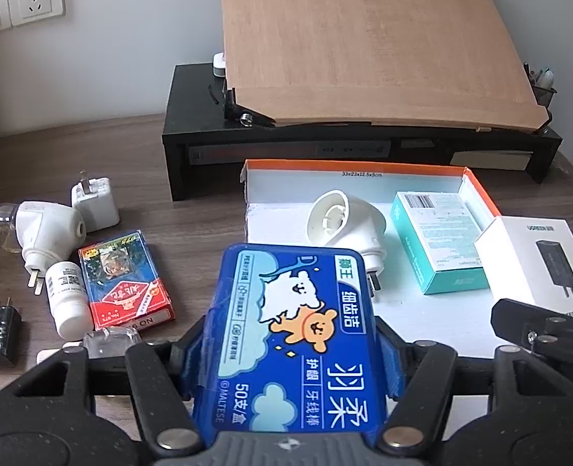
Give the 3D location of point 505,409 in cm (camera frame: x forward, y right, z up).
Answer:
(6.1, 4.3, -3.5)

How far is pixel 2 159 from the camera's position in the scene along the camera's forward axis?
0.414 m

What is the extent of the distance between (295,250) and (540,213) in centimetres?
39.9

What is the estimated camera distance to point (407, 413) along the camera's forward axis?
67mm

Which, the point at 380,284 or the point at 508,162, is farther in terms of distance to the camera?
the point at 508,162

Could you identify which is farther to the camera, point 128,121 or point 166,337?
point 128,121

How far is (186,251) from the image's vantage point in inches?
12.62

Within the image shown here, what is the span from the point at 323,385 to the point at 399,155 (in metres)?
0.401

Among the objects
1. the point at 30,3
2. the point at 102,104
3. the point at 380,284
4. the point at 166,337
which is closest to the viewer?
the point at 166,337

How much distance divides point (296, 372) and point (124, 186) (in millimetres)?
335

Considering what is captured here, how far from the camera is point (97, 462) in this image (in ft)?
0.162

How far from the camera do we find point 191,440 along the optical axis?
6.0cm

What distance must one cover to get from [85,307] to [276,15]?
32.9cm

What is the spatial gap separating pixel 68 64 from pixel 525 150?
2.087 ft

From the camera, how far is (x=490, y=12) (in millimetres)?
417

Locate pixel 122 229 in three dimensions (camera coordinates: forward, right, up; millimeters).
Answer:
(334, -153, 4)

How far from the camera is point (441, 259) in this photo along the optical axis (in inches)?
11.21

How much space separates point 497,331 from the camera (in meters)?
0.150

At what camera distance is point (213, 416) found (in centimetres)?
9.7

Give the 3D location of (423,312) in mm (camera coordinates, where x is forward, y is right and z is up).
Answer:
(285, 108, -62)

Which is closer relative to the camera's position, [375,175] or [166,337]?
[166,337]

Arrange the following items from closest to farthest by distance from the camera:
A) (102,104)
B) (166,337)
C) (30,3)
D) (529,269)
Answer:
1. (529,269)
2. (166,337)
3. (30,3)
4. (102,104)

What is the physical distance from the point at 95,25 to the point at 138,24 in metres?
0.061
